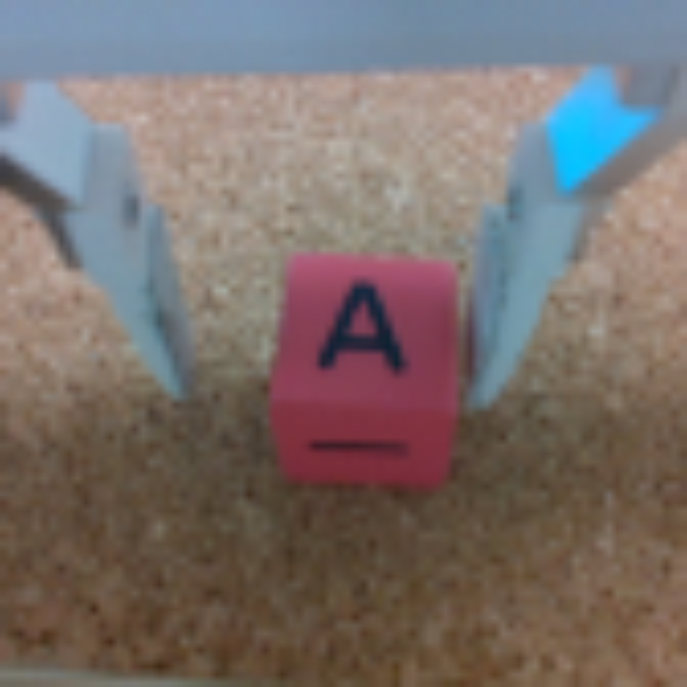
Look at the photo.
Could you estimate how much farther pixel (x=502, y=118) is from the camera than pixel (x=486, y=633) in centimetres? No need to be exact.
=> 8 centimeters
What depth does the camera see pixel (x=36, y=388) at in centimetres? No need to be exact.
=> 19 centimeters
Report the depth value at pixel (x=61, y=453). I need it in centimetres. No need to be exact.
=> 18 centimeters
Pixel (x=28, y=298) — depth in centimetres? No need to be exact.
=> 20 centimeters
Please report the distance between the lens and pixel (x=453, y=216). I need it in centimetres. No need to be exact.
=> 22 centimeters
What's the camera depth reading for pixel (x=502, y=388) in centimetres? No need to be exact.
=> 19 centimeters
